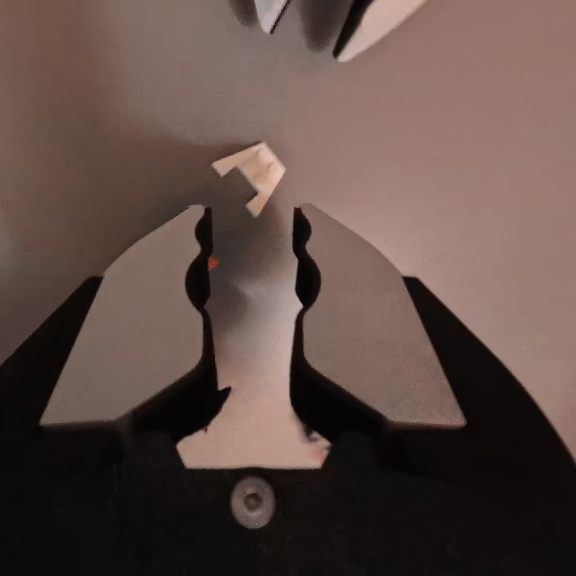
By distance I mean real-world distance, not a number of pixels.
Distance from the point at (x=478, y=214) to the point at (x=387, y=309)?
approximately 13.6 centimetres
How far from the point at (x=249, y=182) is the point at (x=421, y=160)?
approximately 8.3 centimetres
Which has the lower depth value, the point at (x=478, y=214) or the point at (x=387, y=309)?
the point at (x=387, y=309)
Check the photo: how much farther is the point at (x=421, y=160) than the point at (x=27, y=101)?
approximately 4.0 centimetres
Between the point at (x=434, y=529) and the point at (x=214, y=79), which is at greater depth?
the point at (x=214, y=79)
